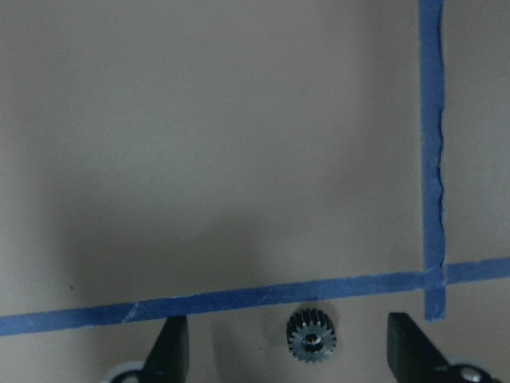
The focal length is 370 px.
- Tell me how wide the small black toothed bearing gear seen at (311, 331) is. In inches, please.
- 0.8 in
